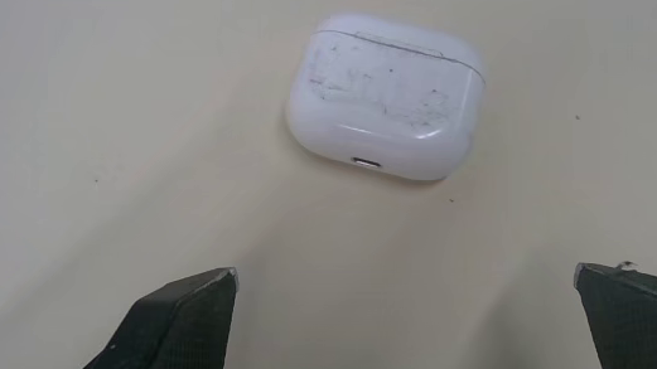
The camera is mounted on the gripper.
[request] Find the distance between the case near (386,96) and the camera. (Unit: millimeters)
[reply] Around 127 mm
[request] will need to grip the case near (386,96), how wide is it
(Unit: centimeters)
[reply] Around 4.8 cm
